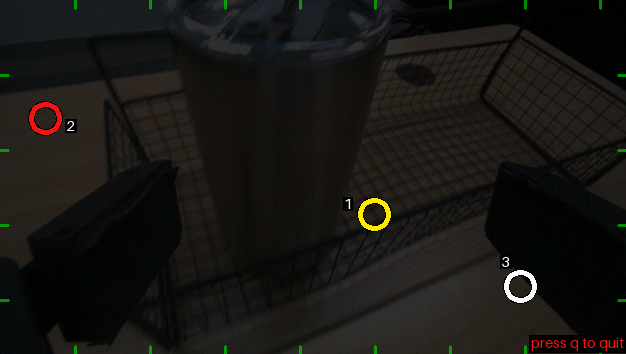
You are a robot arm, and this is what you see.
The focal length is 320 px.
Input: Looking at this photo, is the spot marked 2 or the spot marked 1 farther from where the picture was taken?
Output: The spot marked 2.
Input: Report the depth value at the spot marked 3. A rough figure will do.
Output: About 23 cm.
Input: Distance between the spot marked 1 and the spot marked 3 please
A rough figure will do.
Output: About 11 cm.
